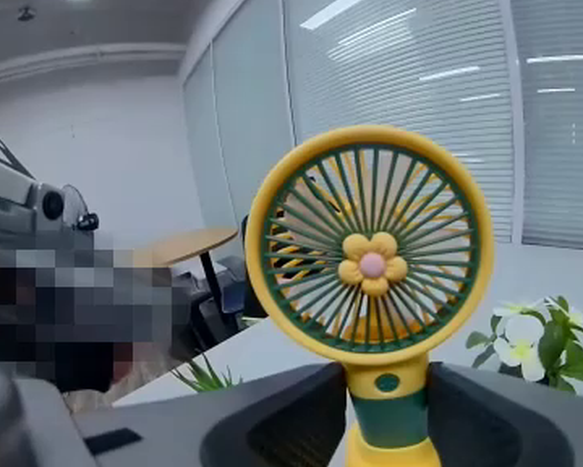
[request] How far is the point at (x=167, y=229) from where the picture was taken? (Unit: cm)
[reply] About 305.2 centimeters
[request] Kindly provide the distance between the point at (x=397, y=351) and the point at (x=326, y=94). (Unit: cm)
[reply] About 122.5 centimeters
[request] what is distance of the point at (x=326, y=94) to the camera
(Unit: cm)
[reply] About 108.4 centimeters
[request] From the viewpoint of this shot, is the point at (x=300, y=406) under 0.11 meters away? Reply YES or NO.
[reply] YES
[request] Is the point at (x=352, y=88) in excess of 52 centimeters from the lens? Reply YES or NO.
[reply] YES
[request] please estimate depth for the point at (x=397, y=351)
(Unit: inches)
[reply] About 3.1 inches
